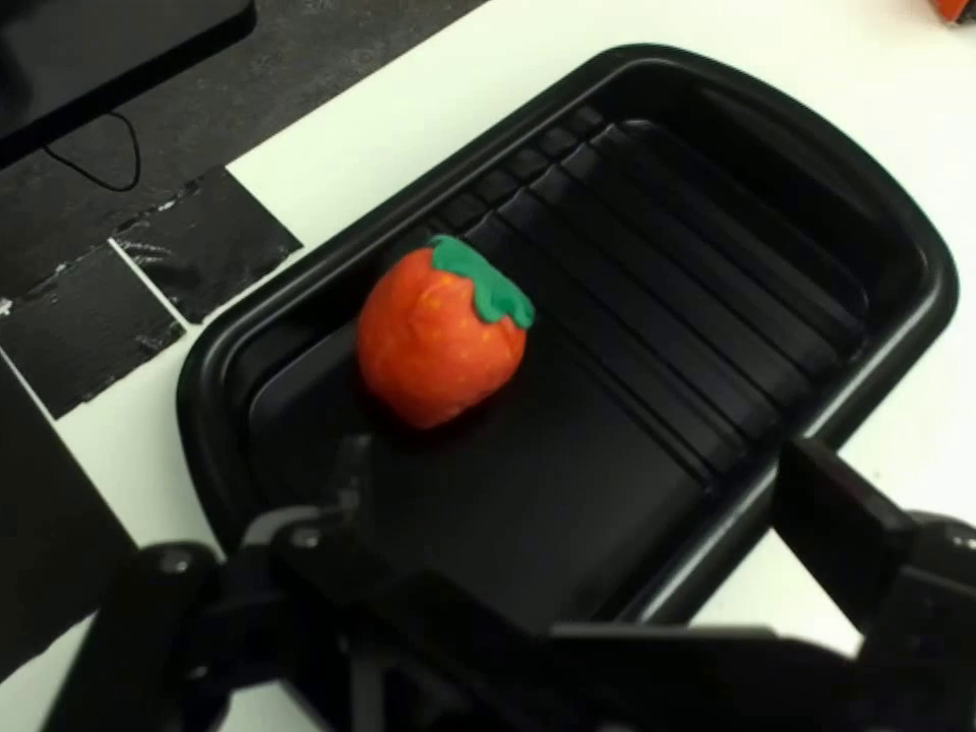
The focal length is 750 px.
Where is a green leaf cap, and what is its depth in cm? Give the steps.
Pixel: (488, 284)
Edges: (432, 236), (526, 329)
Size in the image = √((526 - 432)² + (329 - 236)²) = 132 px
True size ≈ 3.9 cm
Distance from the camera = focal length · true size / size in the image = 750 · 3.9 / 132 = 22.2 cm
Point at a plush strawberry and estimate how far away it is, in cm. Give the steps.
Pixel: (439, 341)
Edges: (381, 402), (496, 268)
Size in the image = √((496 - 381)² + (402 - 268)²) = 177 px
True size ≈ 5.3 cm
Distance from the camera = focal length · true size / size in the image = 750 · 5.3 / 177 = 22.5 cm
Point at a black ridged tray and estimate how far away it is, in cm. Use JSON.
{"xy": [668, 294], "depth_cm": 26.9}
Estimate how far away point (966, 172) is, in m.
0.302
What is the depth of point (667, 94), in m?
0.297
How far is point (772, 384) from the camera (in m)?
0.256
